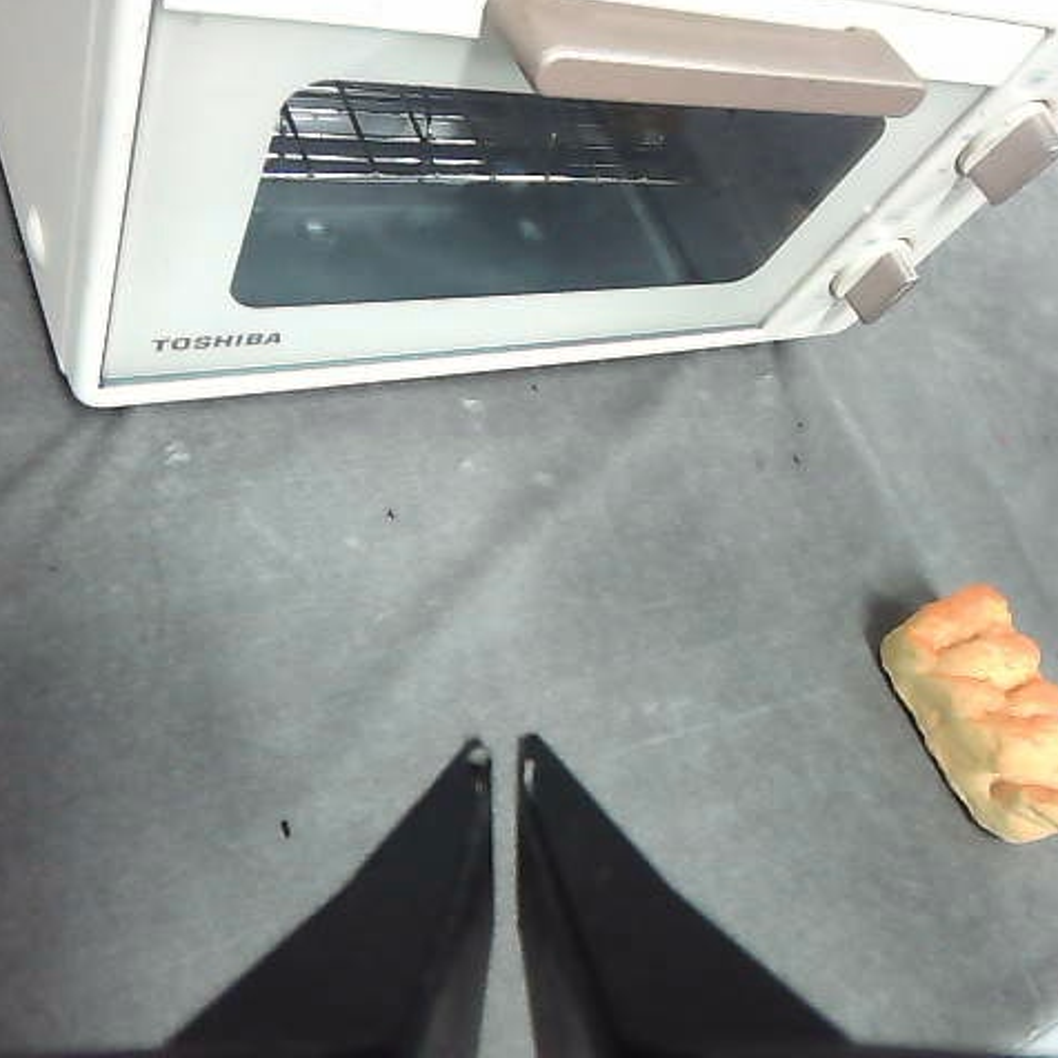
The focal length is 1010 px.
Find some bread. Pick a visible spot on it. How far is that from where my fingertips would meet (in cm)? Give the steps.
Where the fingertips would meet: pixel (505, 729), depth ≈ 13.3 cm
Bread: pixel (1019, 763), depth ≈ 39.8 cm
Forward = object depth − fingertip depth = 39.8 − 13.3 = 26.5 cm
Right of the fingertips ≈ 20.1 cm
Down from the fingertips ≈ 6.6 cm
Total distance = √(forward² + right² + down²) = √(26.5² + 20.1² + 6.6²) = 33.9 cm
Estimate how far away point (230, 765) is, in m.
0.313
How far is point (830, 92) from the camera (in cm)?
27.8
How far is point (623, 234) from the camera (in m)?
0.475
